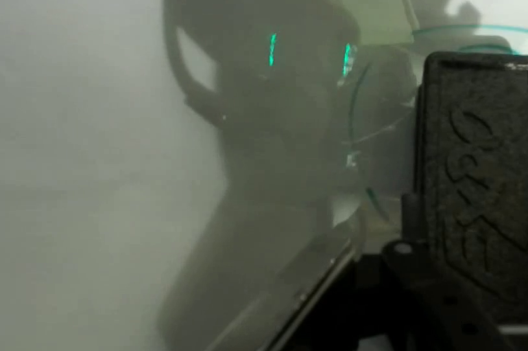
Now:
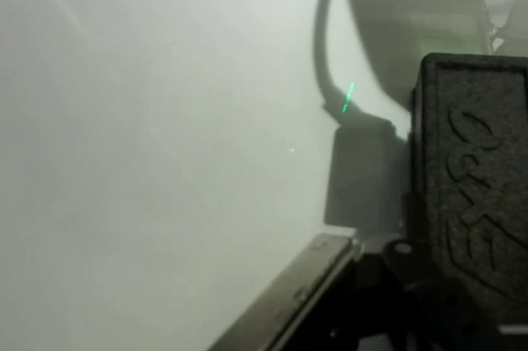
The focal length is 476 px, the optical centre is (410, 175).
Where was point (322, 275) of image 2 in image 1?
on the gripper
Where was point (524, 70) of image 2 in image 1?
moved
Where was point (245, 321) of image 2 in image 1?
on the gripper
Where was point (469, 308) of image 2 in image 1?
on the gripper
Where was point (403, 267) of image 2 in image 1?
on the gripper
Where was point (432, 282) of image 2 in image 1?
on the gripper
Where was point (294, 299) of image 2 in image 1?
on the gripper
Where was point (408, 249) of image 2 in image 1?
on the gripper
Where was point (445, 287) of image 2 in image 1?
on the gripper
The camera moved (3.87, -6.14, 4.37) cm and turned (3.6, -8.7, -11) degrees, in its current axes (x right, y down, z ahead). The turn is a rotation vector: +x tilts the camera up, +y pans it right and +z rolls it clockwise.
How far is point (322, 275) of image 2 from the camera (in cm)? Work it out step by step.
Same point in image 1: it moves with the camera, so can't triangulate
Depth ≈ 10.9 cm
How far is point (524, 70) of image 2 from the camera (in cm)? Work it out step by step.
Same point in image 1: it moved, so can't triangulate
Depth ≈ 19.9 cm
